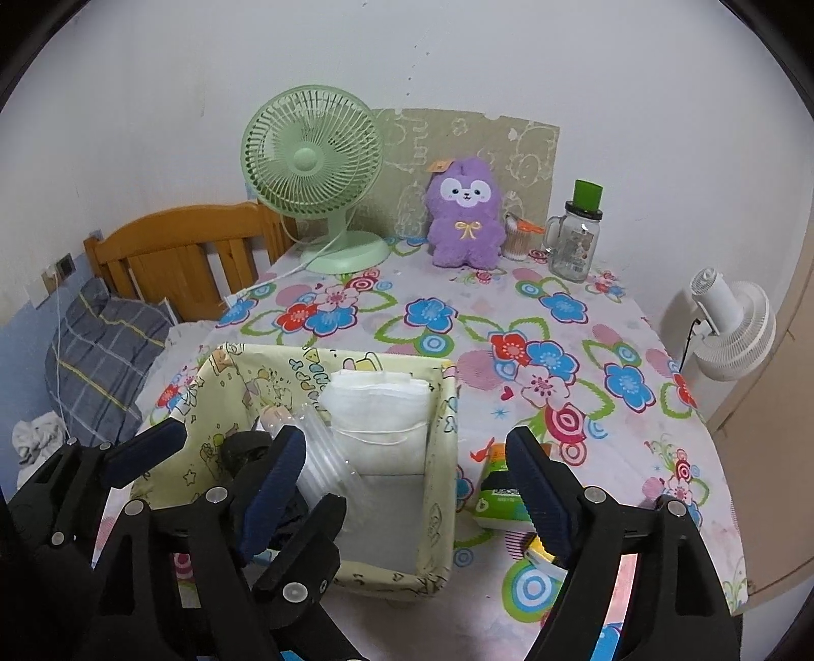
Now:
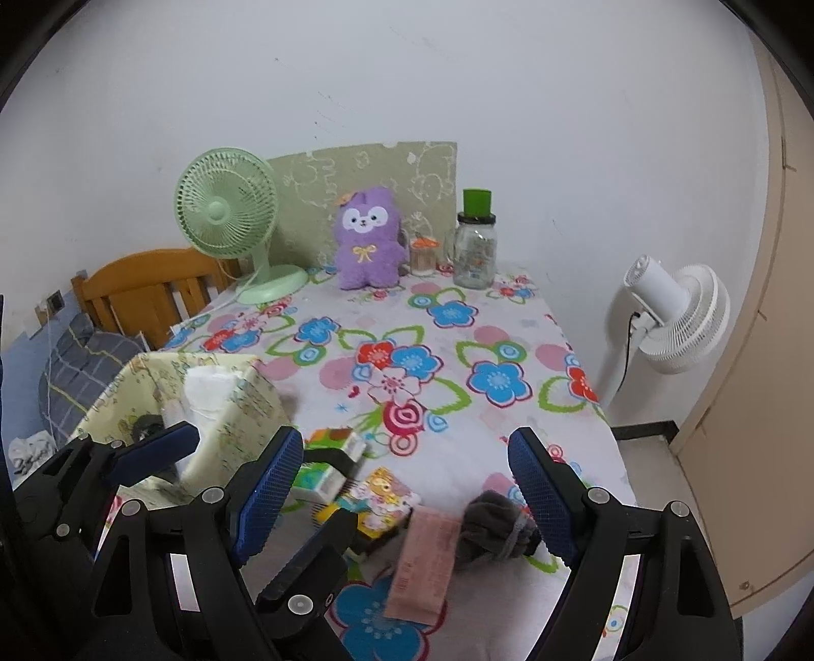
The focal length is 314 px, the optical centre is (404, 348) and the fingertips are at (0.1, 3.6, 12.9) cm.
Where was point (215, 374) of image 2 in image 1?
[385, 384]
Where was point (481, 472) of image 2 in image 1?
[640, 478]
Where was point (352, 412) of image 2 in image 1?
[513, 418]
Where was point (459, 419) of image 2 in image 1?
[611, 425]
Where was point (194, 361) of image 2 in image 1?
[336, 362]
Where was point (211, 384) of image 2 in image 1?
[382, 400]
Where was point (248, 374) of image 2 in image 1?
[452, 388]
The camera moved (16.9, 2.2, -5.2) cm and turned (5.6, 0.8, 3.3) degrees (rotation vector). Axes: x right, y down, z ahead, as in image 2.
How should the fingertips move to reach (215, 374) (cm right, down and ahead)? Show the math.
In image 1: (385, 384)
Lens distortion: too large to triangulate
Depth ≈ 25.9 cm
Right of the camera ≈ -17.9 cm
Down from the camera ≈ 2.5 cm
Offset = (right, down, depth) - fingertips = (-17.9, 2.5, 25.9) - (0.1, 3.6, 12.9) = (-18.0, -1.1, 13.0) cm
Would the fingertips close on that exact spot? no
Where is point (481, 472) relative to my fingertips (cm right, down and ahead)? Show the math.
In image 1: (640, 478)
Lens distortion: too large to triangulate
Depth ≈ 27.1 cm
Right of the camera ≈ 7.2 cm
Down from the camera ≈ 11.5 cm
Offset = (right, down, depth) - fingertips = (7.2, 11.5, 27.1) - (0.1, 3.6, 12.9) = (7.1, 7.9, 14.2) cm
Would the fingertips close on that exact spot? no
